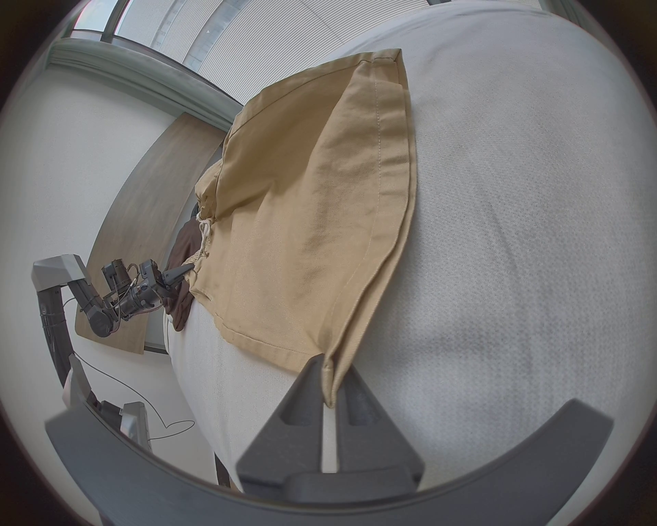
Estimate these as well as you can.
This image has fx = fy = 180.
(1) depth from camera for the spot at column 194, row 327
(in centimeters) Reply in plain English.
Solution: The estimated depth of the spot at column 194, row 327 from the camera is 27.9 cm.
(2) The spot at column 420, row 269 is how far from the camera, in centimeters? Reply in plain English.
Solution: The distance from the camera to the spot at column 420, row 269 is 7.4 cm.
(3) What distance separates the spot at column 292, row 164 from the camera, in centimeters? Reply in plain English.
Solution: The z-distance from the camera to the spot at column 292, row 164 is 17.5 cm.
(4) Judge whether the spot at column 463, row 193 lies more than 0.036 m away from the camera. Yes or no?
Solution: Yes
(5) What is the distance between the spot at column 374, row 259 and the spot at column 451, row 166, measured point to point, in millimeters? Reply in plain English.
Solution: A string stretched from the spot at column 374, row 259 to the spot at column 451, row 166 would measure 66 mm.
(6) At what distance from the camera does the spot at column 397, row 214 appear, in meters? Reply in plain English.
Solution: In camera coordinates, the spot at column 397, row 214 has a depth of 0.089 m.
